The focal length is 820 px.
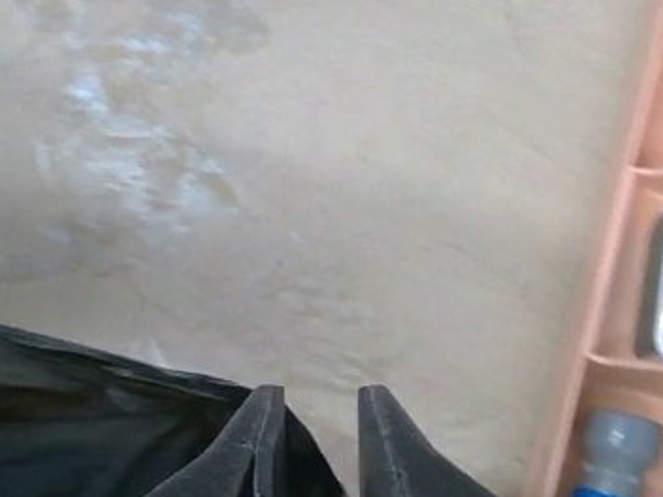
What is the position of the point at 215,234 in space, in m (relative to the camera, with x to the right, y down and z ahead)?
(-0.053, -0.006, 0.374)

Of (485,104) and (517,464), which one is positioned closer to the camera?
(517,464)

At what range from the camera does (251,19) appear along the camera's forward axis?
40.0 cm

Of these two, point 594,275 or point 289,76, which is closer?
point 594,275

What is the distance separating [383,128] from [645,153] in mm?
117

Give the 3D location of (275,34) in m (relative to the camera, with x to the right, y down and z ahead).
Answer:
(-0.026, -0.101, 0.398)

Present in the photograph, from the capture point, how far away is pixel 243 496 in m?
0.092

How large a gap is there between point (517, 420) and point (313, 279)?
4.29 inches

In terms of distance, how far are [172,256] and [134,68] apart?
9.4cm

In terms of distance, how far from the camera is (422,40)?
396 millimetres

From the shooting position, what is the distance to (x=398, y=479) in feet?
0.311

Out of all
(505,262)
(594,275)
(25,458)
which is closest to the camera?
(25,458)

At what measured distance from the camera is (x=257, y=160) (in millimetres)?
382

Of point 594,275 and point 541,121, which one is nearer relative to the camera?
point 594,275

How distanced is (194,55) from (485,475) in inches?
9.24

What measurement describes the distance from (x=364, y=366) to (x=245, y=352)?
0.173 ft

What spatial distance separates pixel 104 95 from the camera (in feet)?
1.284

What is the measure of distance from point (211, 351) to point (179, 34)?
153 millimetres

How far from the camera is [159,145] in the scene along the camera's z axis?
0.385 metres

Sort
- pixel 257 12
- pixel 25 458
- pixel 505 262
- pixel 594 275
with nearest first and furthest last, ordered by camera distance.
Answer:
pixel 25 458, pixel 594 275, pixel 505 262, pixel 257 12

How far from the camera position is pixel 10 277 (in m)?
0.371

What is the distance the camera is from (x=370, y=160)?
38.2 cm

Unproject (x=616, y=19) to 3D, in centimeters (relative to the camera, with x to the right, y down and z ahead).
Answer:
(13.5, -10.8, 39.7)
